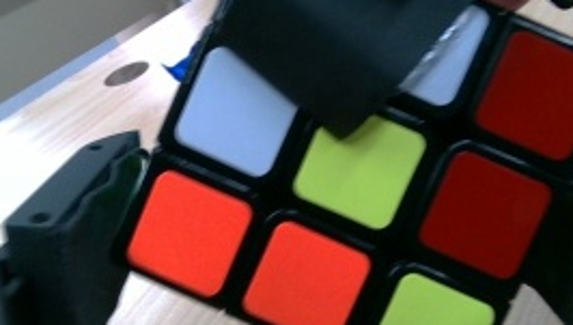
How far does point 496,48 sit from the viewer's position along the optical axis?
86 millimetres

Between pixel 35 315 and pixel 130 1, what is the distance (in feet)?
6.374

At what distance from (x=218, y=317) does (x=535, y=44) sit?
172 millimetres

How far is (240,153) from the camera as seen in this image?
0.089 m

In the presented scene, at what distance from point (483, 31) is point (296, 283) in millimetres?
59

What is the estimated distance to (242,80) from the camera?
0.086 m

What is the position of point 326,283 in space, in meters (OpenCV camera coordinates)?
(0.008, 0.023, 0.092)

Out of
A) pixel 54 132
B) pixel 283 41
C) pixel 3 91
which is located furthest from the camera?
pixel 3 91

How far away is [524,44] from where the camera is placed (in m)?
0.085

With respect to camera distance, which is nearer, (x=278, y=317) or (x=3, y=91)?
(x=278, y=317)

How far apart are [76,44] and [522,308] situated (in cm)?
178.0

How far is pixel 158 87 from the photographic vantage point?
427 millimetres

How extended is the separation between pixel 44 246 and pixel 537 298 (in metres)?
0.176

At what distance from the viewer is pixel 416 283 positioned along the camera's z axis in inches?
3.56

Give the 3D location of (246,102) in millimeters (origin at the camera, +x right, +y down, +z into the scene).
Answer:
(-7, -11, 87)

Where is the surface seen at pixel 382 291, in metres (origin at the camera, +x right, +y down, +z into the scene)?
(0.018, 0.025, 0.091)

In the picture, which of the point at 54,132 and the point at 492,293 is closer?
the point at 492,293

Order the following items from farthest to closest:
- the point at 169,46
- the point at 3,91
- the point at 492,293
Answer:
the point at 3,91 > the point at 169,46 > the point at 492,293

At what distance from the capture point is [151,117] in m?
0.381

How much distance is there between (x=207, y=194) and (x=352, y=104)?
0.133ft

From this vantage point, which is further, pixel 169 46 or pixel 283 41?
pixel 169 46

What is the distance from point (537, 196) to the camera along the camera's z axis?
77 mm

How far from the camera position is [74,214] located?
73 millimetres
